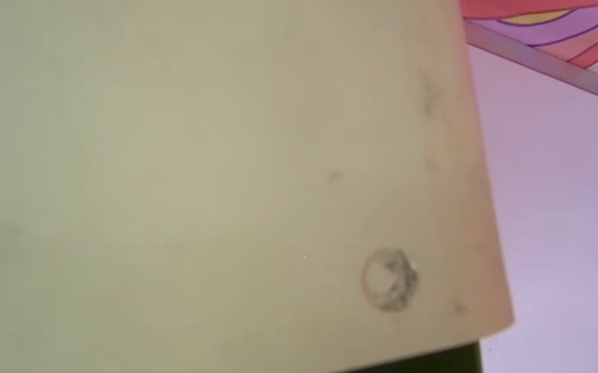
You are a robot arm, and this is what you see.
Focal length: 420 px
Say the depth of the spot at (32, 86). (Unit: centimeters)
6.8 centimeters or so.
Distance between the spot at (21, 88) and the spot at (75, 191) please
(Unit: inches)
Just about 0.6 inches.
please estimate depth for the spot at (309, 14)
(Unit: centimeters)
Its depth is about 7.6 centimeters.
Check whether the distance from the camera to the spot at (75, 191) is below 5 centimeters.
no
